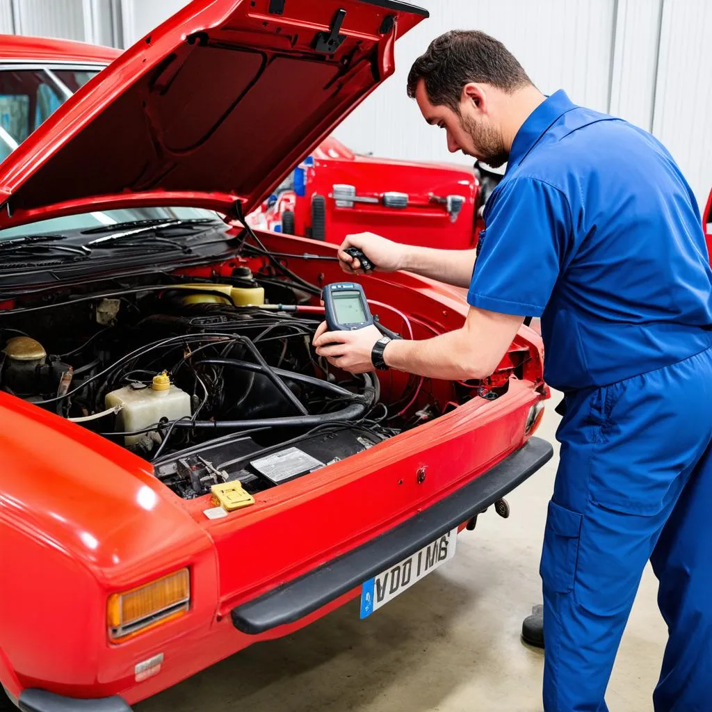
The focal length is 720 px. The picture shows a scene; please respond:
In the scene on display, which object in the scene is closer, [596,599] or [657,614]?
[596,599]

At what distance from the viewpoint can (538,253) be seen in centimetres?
144

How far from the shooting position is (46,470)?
4.38 feet

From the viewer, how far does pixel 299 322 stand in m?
2.30

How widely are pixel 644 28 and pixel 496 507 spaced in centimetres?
529

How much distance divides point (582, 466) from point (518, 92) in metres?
0.85

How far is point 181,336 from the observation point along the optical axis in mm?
2084

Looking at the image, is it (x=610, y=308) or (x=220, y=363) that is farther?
(x=220, y=363)

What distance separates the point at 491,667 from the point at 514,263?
1342 mm

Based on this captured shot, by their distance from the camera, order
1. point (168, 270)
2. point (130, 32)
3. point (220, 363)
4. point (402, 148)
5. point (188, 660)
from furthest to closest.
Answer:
point (130, 32) > point (402, 148) > point (168, 270) > point (220, 363) > point (188, 660)

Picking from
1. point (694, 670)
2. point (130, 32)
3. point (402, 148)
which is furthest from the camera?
point (130, 32)

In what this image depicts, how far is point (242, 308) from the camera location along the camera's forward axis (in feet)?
8.13

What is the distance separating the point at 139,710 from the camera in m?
1.92

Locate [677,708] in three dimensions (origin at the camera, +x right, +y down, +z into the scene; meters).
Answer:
(0.80, 0.88, 1.78)

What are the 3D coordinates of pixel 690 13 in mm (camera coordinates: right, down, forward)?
(2668, -2729, 5703)

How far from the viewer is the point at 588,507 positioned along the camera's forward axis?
5.26 ft

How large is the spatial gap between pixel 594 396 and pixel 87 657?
1141mm

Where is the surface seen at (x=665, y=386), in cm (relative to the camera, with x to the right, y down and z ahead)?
(67, 7, 154)

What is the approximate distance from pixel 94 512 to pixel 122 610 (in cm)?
18

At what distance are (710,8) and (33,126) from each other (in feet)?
17.5

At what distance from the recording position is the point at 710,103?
18.9 feet

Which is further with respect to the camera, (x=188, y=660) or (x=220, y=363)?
(x=220, y=363)

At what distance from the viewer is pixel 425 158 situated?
303 inches
